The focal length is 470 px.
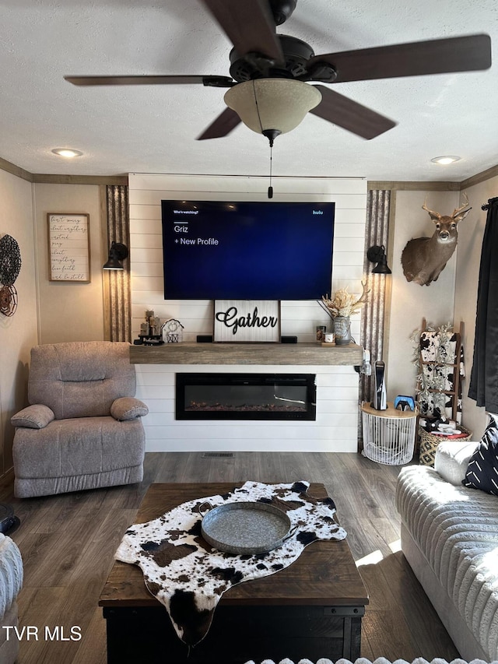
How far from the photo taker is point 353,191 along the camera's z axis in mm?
4203

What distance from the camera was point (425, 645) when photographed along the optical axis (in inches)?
81.0

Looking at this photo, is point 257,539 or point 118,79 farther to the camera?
point 257,539

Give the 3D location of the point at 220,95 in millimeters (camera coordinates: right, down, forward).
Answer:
(-137, -1138, 2238)

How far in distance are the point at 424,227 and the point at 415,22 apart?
9.47ft

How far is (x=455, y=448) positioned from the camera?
270 centimetres

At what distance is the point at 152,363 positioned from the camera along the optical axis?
3.98 meters

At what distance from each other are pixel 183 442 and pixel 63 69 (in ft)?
10.5

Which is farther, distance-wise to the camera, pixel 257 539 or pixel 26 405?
pixel 26 405

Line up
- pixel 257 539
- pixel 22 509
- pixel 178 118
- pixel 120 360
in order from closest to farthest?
pixel 257 539, pixel 178 118, pixel 22 509, pixel 120 360

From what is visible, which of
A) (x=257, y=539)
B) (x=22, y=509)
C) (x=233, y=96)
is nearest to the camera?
(x=233, y=96)

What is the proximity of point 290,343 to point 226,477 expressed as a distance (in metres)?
1.30

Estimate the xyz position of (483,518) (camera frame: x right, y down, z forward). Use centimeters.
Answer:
(109, 87, 217)

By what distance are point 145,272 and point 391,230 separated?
2.30 m

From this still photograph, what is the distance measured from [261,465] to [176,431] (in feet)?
2.87

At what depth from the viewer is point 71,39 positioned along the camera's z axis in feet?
5.74

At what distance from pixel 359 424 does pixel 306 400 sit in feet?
1.99

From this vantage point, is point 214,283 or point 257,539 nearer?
point 257,539

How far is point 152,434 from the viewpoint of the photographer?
436 cm

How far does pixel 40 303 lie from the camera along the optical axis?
438 centimetres

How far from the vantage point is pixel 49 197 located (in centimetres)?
427

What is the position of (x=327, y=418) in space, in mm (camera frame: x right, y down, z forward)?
(739, 816, 4395)

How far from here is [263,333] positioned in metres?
4.29
